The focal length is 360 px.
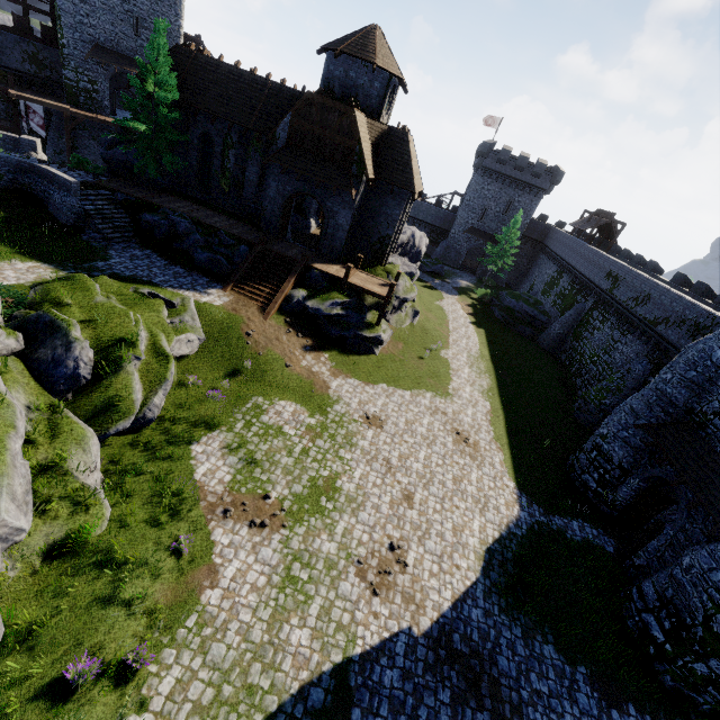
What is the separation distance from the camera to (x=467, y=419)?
21891 mm

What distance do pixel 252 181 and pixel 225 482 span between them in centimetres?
2298

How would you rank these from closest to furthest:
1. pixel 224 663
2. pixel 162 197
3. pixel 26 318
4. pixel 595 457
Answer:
pixel 224 663, pixel 26 318, pixel 595 457, pixel 162 197

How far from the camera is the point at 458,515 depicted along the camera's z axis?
15492mm

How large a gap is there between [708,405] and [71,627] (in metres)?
23.7

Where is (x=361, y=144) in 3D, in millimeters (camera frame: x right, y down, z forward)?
(103, -13175, 22016)

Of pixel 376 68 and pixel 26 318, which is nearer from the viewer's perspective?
pixel 26 318

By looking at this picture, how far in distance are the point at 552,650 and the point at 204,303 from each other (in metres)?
21.3

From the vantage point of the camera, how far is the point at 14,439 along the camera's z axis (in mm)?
8992

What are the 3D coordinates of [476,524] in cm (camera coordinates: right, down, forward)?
(502, 710, 1552)

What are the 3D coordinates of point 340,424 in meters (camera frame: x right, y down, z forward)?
(-0.98, 3.21, 17.84)

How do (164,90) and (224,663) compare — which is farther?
(164,90)

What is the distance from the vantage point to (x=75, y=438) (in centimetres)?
1138

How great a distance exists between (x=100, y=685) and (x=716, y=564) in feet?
61.3

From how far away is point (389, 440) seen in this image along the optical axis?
18047 millimetres

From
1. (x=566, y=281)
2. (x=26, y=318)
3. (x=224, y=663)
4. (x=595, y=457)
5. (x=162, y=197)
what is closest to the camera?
(x=224, y=663)

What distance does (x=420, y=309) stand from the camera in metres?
32.6

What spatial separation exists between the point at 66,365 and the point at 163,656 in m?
9.45

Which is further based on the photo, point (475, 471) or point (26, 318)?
point (475, 471)

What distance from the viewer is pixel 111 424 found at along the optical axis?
12656 mm

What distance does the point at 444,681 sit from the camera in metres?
10.4

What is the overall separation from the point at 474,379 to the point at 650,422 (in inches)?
424

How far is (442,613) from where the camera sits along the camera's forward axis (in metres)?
11.9
